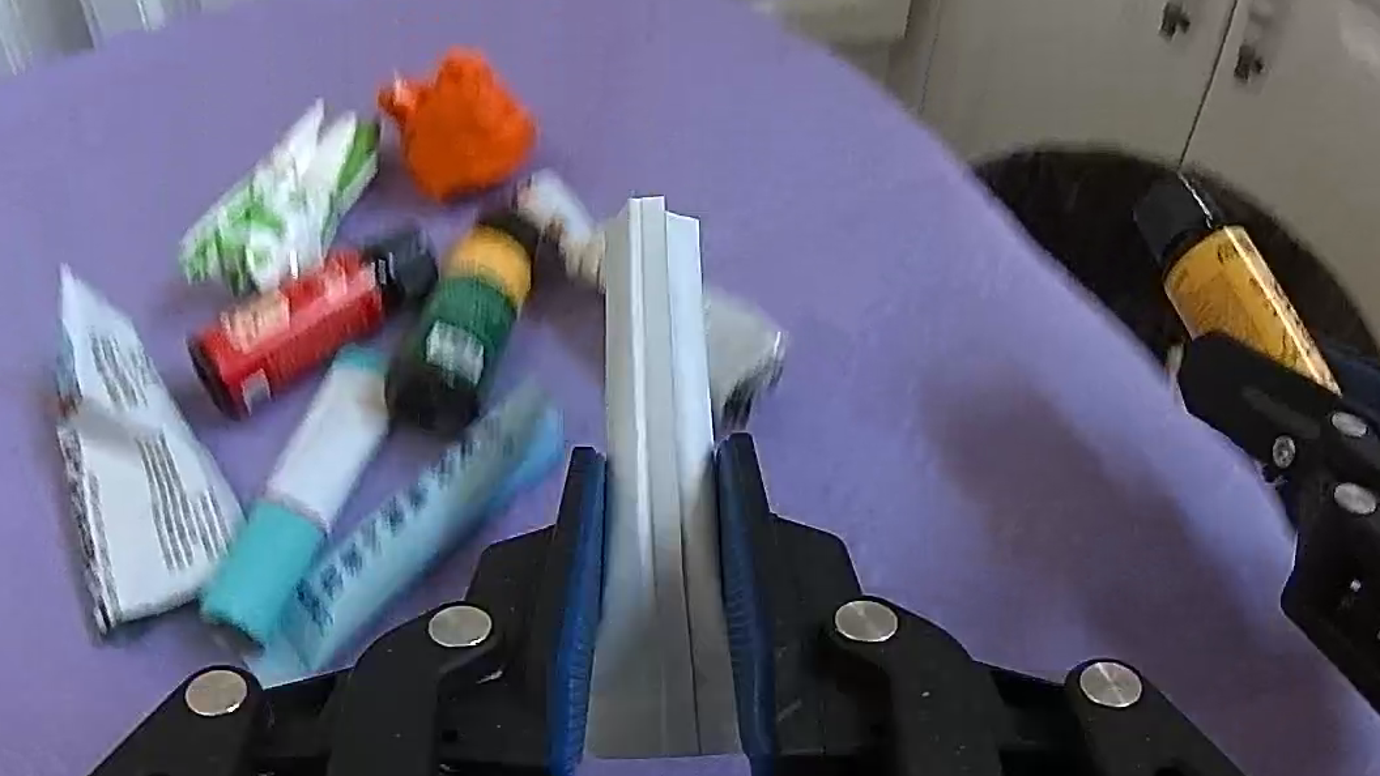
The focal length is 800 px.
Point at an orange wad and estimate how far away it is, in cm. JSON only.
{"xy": [460, 122], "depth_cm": 23.8}
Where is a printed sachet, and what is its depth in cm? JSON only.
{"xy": [127, 468], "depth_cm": 15.2}
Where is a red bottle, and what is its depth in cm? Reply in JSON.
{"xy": [297, 331], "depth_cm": 18.4}
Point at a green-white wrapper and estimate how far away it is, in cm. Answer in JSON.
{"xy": [284, 207], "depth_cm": 21.4}
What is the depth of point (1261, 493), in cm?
15.7
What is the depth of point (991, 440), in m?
0.178
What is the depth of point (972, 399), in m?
0.188
